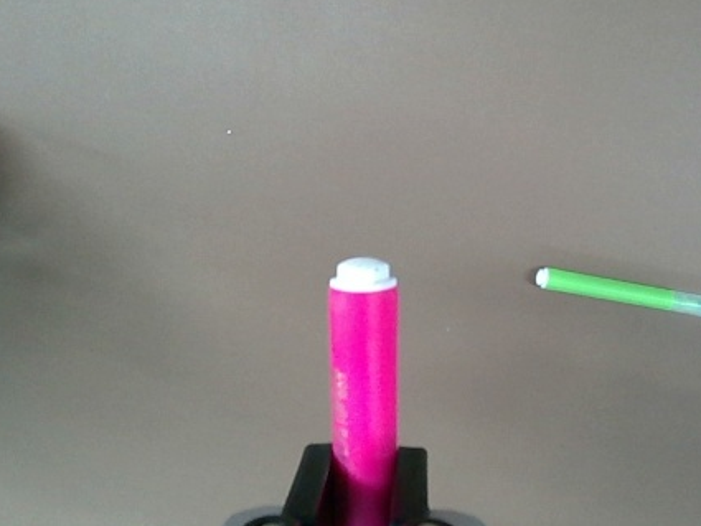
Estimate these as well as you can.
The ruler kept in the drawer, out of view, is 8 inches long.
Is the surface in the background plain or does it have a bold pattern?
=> The surface is plain, with no bold pattern.
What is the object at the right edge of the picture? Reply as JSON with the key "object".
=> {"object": "green pen"}
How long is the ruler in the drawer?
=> The ruler in the drawer is 8 inches long.
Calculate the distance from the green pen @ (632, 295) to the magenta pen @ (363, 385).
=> 36.1 centimetres.
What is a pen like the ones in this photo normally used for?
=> It is normally used for writing or drawing.
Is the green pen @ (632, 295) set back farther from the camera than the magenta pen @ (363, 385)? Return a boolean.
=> True
